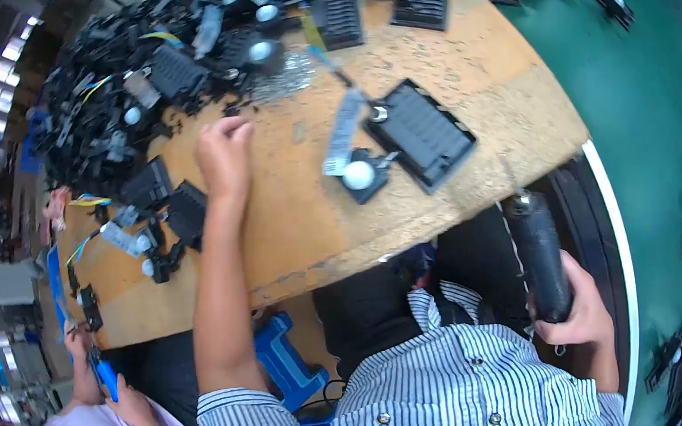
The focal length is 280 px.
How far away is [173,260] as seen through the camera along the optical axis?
320 mm

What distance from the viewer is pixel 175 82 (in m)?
0.324

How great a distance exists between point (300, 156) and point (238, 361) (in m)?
0.241

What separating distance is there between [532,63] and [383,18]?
0.198 meters

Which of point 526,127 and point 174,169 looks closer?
point 526,127

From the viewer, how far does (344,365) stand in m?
0.407

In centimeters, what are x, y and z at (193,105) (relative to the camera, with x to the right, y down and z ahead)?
(-22.7, -16.3, 35.4)

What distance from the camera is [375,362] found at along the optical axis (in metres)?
0.334

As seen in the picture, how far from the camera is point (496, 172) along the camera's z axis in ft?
0.813

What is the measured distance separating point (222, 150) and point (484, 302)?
0.384m

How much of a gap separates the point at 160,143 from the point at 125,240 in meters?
0.170

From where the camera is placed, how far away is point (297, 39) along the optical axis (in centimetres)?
31.2

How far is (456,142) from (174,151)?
395 millimetres

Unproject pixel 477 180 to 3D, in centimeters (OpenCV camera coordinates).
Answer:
(14.0, -3.1, 25.5)

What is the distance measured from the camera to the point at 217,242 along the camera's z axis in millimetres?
262

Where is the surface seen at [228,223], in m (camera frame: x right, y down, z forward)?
(-0.116, 0.012, 0.269)

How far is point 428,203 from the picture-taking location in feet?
0.870

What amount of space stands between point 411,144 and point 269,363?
92.2 centimetres

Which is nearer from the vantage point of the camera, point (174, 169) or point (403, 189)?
point (403, 189)

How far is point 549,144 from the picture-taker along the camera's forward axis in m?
0.230
